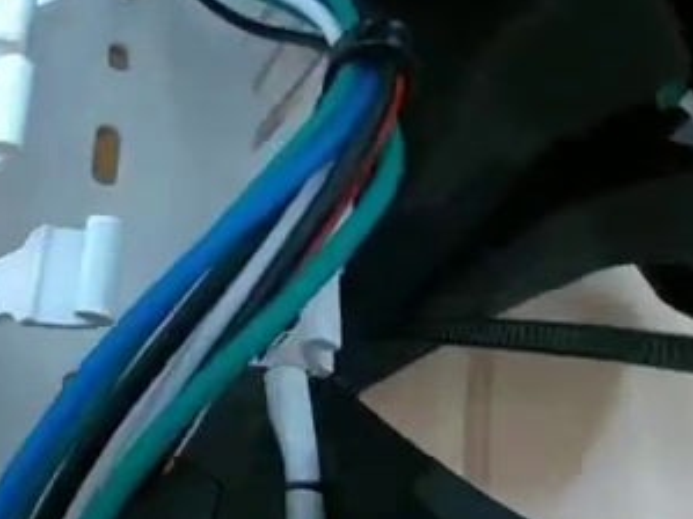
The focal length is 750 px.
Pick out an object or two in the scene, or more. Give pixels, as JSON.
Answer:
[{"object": "coloured cables", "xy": [235, 286]}]

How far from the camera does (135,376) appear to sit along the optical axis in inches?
3.26

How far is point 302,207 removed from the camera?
3.43 inches

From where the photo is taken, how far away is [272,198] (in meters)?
0.087

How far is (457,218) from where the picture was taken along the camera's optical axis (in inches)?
4.84

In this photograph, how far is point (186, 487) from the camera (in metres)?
0.067

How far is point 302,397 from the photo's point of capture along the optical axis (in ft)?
0.299

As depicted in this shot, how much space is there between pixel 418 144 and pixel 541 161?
0.021 meters

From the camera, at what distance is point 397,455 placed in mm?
78

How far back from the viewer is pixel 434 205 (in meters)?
0.120

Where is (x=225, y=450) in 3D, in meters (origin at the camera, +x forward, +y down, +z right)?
(0.075, 0.019, -0.012)

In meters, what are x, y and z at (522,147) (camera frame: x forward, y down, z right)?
(0.124, -0.018, 0.027)
